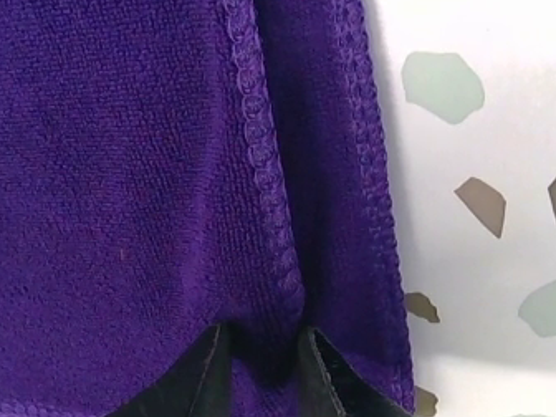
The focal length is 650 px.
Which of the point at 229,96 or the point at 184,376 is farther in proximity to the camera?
the point at 229,96

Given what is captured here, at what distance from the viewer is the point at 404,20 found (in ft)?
0.384

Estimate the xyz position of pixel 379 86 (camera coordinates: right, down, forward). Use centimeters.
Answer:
(1.9, -2.2, 12.4)

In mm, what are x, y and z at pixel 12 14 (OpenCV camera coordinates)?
(-55, -40, 136)

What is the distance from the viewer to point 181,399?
96 mm

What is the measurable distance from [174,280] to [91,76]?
50mm

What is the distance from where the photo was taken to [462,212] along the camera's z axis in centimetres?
13.1

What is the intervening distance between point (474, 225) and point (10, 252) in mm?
115

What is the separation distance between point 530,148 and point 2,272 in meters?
0.134

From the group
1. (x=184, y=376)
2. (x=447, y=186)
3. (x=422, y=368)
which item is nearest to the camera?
(x=184, y=376)

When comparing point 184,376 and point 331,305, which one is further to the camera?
point 331,305

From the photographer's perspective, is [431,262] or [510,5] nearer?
[510,5]

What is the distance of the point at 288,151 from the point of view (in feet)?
0.438

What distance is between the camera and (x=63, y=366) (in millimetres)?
183

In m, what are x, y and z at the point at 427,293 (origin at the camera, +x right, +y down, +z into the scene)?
(0.033, 0.019, 0.141)

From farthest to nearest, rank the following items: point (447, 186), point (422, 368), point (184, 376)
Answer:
point (422, 368)
point (447, 186)
point (184, 376)

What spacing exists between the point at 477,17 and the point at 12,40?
9.4 centimetres

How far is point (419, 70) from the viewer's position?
0.395ft

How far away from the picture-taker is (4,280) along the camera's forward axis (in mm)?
173

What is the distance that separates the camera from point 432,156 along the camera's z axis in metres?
0.127

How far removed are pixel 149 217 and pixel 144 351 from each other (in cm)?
4.2

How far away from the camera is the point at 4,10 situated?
0.448 ft

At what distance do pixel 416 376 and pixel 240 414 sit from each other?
4.6 cm
